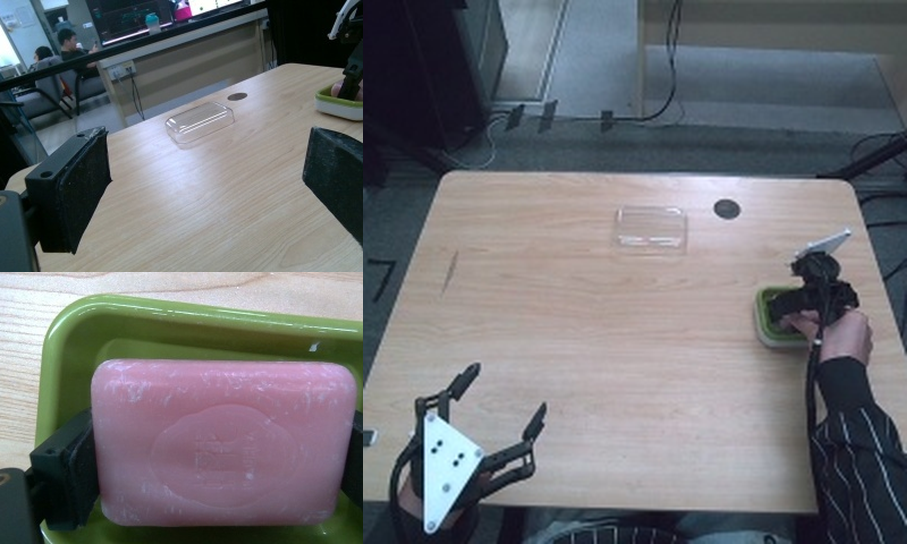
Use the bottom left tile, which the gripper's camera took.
Operator: Quick question, how long is the pink soap bar at pixel (222, 442), in centimeters?
Robot: About 7.5 centimetres.
Operator: How far is the pink soap bar at pixel (222, 442) from where the picture was taken, in centimeters?
Robot: About 7.0 centimetres.
Operator: Determine whether the pink soap bar at pixel (222, 442) is wider than 9.3 centimetres. Answer yes or no.
Robot: No.
